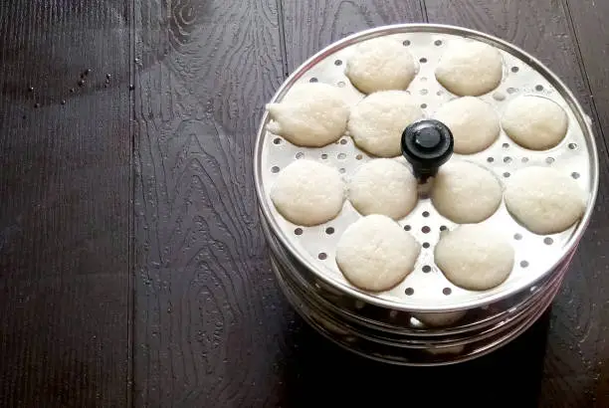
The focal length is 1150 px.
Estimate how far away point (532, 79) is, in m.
0.877
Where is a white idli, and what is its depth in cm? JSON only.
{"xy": [376, 253], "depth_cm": 80.8}
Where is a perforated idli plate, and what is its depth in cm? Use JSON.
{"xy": [425, 213], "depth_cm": 83.3}
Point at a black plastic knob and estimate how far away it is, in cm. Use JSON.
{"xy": [427, 147], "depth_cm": 79.8}
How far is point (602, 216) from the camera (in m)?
0.980
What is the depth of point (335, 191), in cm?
84.0
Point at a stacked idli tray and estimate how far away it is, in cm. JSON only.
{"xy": [424, 191], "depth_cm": 83.9}
